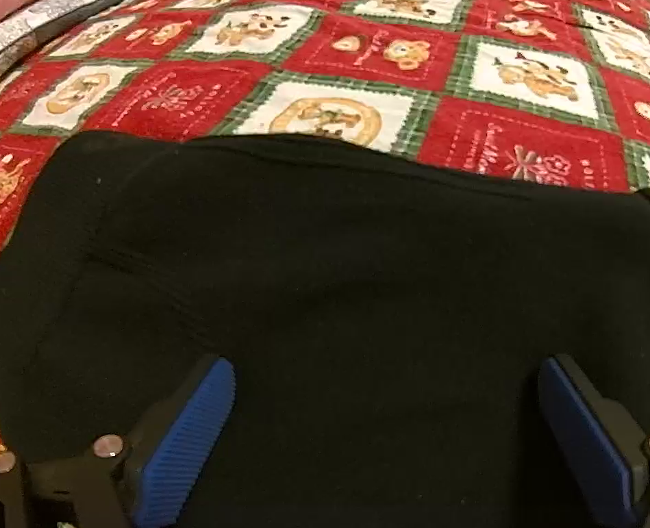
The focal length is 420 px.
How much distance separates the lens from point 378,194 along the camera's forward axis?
131 mm

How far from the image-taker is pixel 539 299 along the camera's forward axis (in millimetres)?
111

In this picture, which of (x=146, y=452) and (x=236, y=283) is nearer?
(x=146, y=452)

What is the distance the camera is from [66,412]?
10.8cm

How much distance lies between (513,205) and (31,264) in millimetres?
179

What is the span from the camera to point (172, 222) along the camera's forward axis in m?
0.136

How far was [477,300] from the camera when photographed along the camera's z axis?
11.4 centimetres

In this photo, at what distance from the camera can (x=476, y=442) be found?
0.095 meters

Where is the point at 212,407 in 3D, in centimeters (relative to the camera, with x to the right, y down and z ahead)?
(-2.9, 3.6, 9.9)

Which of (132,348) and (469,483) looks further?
(132,348)

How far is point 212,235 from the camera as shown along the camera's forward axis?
13.3cm

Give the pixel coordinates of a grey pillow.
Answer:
(46, 30)

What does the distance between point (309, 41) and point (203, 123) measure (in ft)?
0.336

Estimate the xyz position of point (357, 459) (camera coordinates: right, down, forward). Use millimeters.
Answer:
(7, 49, 97)

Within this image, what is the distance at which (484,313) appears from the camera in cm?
11.2

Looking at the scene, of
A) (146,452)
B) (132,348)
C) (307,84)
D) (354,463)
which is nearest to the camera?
(146,452)

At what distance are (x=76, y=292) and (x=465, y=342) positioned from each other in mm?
131
